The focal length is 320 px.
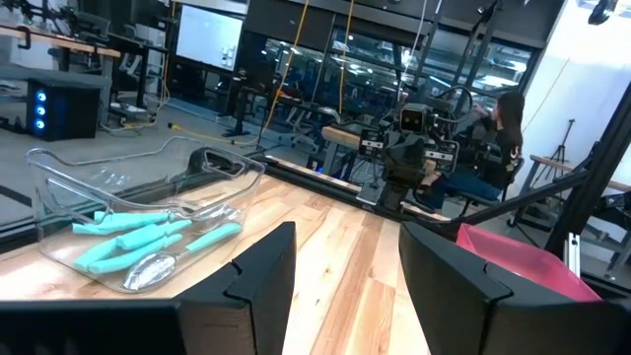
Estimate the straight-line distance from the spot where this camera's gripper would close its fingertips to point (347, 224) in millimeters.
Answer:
556

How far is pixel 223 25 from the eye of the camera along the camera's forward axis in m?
4.617

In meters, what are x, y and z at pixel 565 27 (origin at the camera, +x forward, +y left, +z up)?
(4.341, -3.390, 2.111)

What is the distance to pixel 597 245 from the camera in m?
3.578

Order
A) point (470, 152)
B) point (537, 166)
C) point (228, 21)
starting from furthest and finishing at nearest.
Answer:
point (228, 21) > point (537, 166) > point (470, 152)

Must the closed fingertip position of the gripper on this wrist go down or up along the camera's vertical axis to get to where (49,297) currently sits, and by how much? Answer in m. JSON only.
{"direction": "down", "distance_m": 0.088}

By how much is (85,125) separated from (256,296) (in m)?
3.703

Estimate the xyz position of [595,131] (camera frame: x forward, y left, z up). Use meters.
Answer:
(4.380, -3.846, 0.680)

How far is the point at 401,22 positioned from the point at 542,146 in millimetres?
2719

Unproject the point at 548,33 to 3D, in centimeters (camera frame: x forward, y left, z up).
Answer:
(447.7, -325.9, 209.4)

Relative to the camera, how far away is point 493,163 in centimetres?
203.5

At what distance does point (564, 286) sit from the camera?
0.575 metres

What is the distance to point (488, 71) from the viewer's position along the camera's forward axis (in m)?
4.764

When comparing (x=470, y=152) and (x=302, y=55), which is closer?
(x=470, y=152)

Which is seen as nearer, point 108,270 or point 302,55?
point 108,270

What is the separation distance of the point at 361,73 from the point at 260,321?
4.820 m

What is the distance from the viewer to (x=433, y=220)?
79.5 centimetres

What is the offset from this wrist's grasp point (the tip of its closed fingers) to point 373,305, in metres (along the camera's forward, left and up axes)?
(0.309, -0.061, -0.145)

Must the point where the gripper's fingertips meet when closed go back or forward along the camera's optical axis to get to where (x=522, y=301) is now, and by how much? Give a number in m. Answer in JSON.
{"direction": "back", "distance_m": 0.053}

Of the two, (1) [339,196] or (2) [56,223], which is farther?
(1) [339,196]

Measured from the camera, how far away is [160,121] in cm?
425.0

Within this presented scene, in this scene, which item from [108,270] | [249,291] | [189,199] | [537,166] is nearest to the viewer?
[249,291]

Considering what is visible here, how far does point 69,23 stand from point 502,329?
4077mm

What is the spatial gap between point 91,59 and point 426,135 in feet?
12.430

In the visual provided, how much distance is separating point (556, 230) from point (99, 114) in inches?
153.20

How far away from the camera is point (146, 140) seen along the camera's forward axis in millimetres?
3470

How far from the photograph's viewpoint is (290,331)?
0.333m
